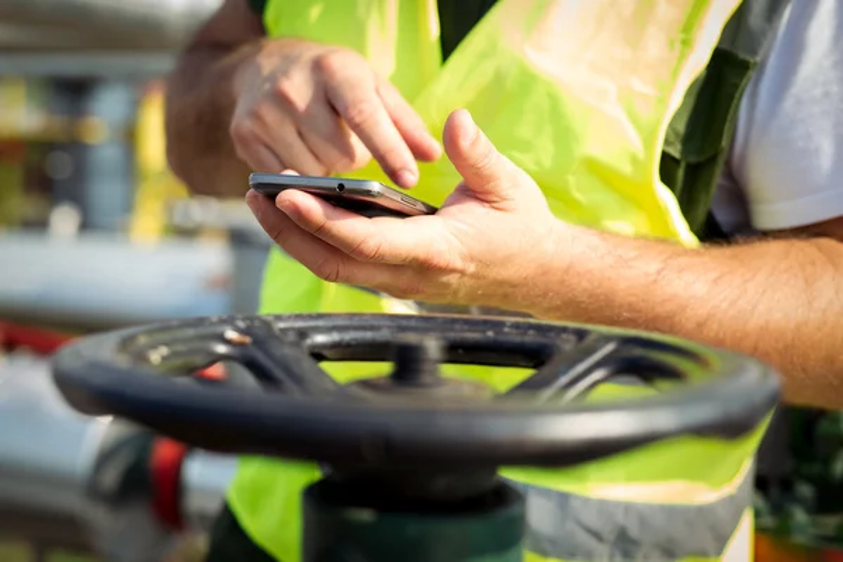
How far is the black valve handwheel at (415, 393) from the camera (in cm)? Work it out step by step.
Endpoints: (54, 374), (771, 407)
Physical size ≈ 36.0 cm
Size in the image = sqrt((771 - 54)^2 + (407 - 374)^2) = 718 px
Focal length ≈ 1100 px
Distance from the camera = focal length * physical size / size in the image = 1100 * 36.0 / 718 = 55.2 cm
